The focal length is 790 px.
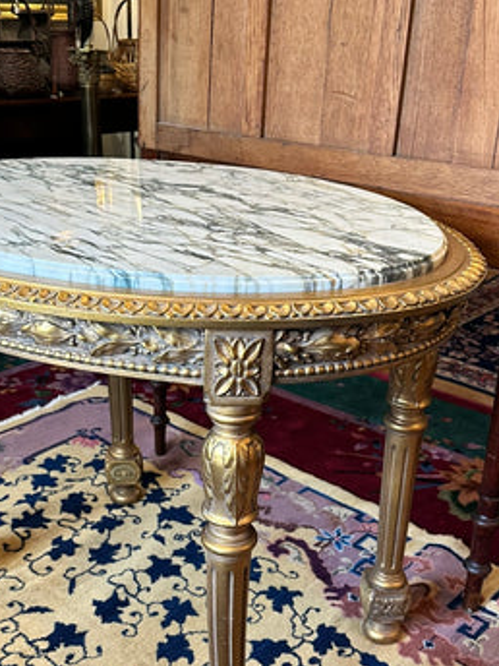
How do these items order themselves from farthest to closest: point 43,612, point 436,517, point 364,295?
point 436,517
point 43,612
point 364,295

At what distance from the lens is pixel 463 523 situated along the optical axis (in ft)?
7.35

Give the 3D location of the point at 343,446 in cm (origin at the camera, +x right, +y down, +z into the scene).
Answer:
(31, 38, 265)

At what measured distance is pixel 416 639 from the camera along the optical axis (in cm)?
178

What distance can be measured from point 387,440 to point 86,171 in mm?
877

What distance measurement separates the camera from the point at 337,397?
9.91 feet

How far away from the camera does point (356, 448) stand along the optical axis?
8.68 feet

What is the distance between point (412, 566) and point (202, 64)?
1.37m

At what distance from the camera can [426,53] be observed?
5.27ft

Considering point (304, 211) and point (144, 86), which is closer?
point (304, 211)

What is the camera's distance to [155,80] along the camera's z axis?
2.08 meters

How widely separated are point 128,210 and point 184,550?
0.99 metres

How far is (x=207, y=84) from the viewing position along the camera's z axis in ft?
6.49

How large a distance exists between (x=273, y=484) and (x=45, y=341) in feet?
4.37

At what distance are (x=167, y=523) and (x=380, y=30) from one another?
4.39ft

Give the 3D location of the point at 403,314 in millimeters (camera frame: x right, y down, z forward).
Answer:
(225, -26, 1174)

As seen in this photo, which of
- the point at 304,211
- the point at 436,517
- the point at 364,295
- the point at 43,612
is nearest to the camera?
the point at 364,295

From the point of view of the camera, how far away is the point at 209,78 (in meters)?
1.97

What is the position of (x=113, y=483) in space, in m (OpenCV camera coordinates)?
(-0.39, 0.43, 2.24)

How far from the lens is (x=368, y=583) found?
179cm

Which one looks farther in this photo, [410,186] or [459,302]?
[410,186]

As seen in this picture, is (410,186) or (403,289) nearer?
(403,289)

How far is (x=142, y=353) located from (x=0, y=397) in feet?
6.10
